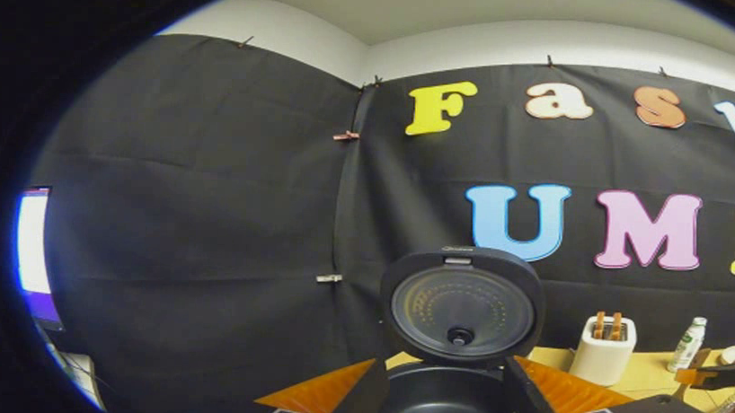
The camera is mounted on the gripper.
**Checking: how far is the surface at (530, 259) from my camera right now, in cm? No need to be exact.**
76

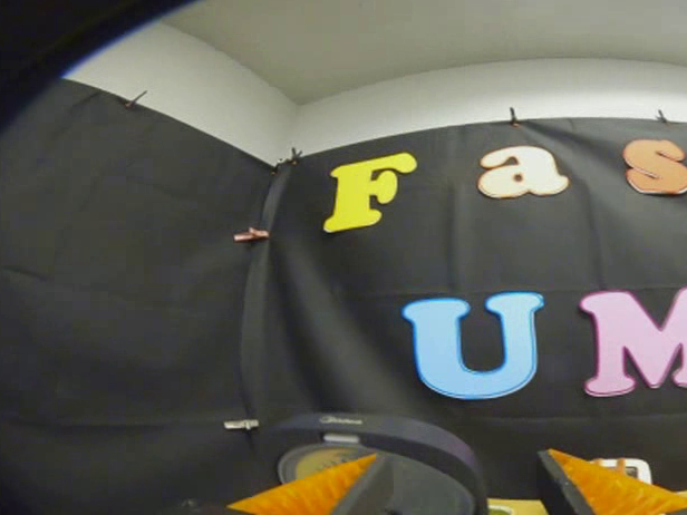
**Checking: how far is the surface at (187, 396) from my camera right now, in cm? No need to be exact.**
86

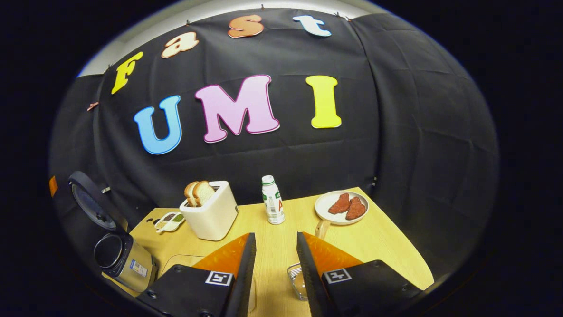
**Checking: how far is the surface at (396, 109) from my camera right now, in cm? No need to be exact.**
62

